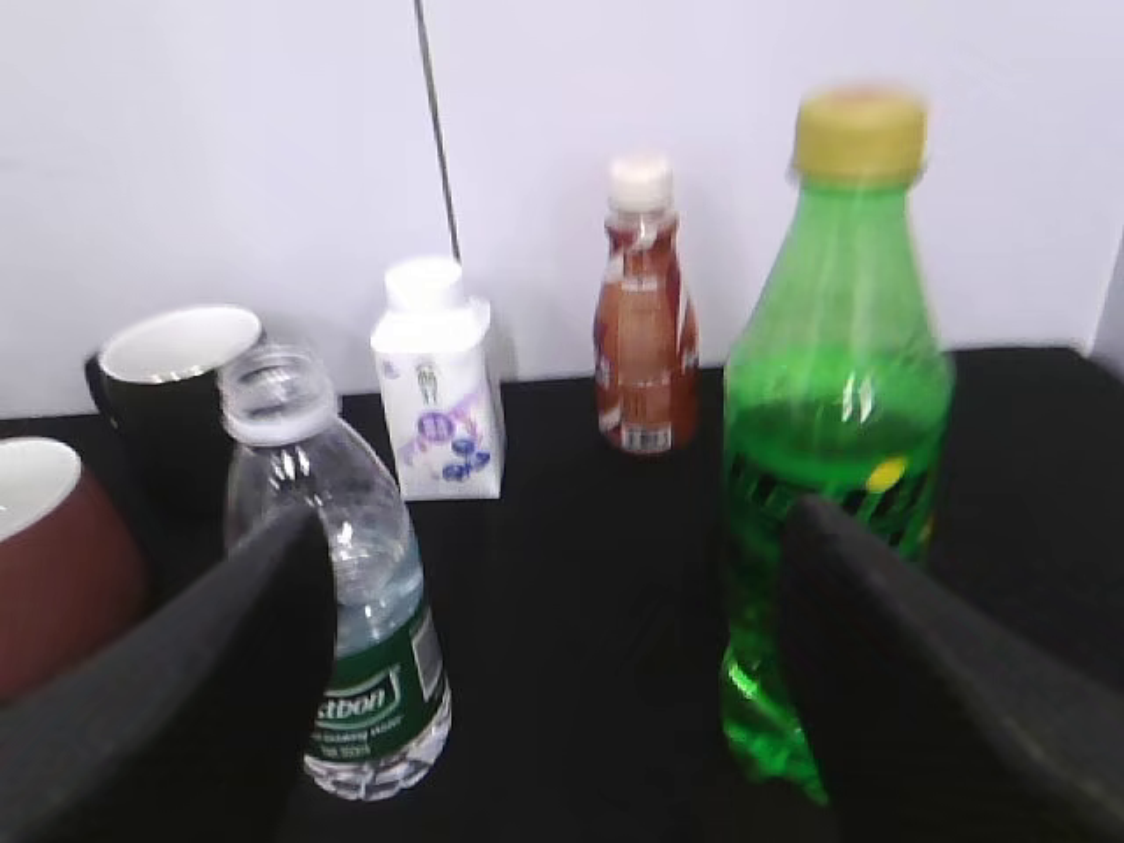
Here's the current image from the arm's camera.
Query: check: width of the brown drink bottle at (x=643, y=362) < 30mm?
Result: No.
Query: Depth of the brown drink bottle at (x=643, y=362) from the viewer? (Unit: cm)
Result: Approximately 43.0cm.
